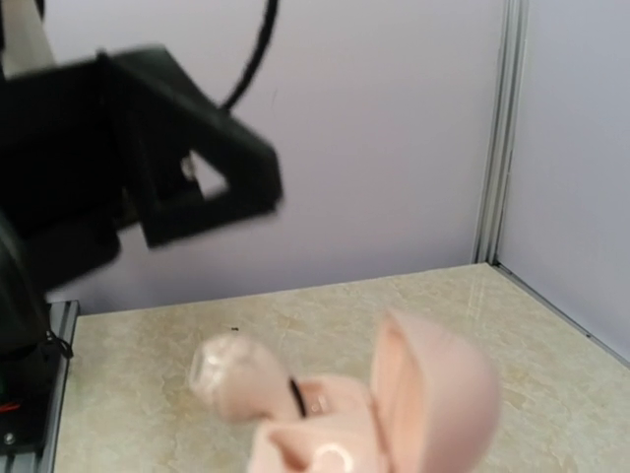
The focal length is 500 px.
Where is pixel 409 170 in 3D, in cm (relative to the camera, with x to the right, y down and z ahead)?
(16.9, -11.1, 83.8)

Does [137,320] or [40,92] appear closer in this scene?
[40,92]

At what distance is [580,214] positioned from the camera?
722mm

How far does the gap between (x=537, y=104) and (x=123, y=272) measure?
72.3 centimetres

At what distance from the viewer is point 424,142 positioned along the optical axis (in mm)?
827

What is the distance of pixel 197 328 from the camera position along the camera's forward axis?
68.6cm

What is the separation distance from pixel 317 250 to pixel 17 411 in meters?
0.512

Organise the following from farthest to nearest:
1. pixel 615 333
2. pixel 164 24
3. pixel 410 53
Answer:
1. pixel 410 53
2. pixel 615 333
3. pixel 164 24

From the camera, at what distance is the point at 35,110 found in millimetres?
137

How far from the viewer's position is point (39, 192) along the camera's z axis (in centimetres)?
14.8

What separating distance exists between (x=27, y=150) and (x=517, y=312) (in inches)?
28.98

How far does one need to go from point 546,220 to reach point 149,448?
69.1cm

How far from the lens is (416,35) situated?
74.9cm

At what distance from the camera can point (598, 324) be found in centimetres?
70.0

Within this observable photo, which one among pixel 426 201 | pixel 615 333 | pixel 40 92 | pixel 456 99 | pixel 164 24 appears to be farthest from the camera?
pixel 426 201

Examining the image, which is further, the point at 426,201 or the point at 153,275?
the point at 426,201

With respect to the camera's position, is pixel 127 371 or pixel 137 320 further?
pixel 137 320

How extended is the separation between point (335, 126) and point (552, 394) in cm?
48.8

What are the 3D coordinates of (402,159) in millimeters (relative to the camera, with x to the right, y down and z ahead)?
(153, -129, 825)

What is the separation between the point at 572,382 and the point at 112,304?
0.675 metres

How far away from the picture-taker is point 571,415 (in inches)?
20.62

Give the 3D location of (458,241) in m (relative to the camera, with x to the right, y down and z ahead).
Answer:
(0.281, 0.010, 0.933)

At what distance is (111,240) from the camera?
165 mm
